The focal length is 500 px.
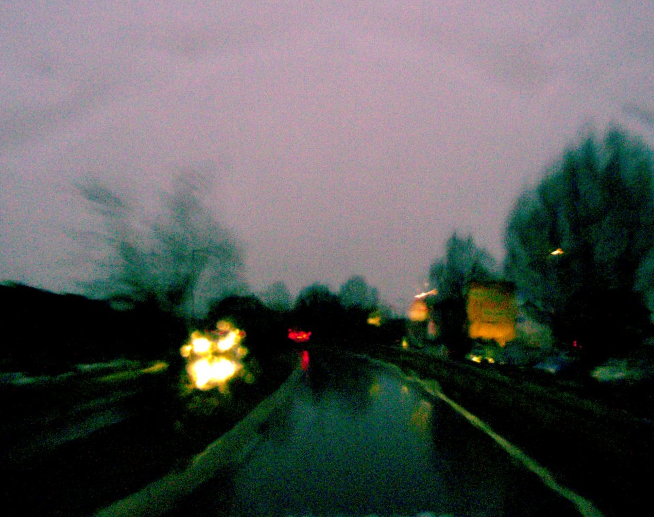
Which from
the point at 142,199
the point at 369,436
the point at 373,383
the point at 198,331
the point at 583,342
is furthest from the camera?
the point at 373,383

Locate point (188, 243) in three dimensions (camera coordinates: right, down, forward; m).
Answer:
(-2.20, -0.21, 8.30)

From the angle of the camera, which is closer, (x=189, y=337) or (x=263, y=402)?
(x=189, y=337)

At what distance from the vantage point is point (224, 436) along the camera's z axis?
6.57 m

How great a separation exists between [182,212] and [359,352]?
1016 inches

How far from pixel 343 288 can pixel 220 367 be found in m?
42.1

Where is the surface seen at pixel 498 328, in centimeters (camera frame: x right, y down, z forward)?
(522, 210, 1473)

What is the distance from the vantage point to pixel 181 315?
309 inches

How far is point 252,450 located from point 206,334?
212cm

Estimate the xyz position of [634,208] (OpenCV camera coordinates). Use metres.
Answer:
(6.85, -1.10, 10.92)

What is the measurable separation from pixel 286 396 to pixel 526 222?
24.5 feet

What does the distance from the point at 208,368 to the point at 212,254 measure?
1.76 meters

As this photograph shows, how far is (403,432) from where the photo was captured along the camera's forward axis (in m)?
21.1

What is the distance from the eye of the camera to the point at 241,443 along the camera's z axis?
6523 mm

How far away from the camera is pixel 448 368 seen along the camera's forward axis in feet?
48.4

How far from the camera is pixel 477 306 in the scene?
14.7 metres

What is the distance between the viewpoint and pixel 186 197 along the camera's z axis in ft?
24.3

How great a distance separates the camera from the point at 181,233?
7710mm

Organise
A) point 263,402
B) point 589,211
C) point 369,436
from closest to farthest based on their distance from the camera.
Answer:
point 369,436 → point 263,402 → point 589,211

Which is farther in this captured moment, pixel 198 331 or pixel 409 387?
pixel 409 387

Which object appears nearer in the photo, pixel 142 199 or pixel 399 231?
pixel 142 199

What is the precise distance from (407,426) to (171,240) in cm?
1654

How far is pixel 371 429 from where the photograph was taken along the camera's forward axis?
23.8 ft
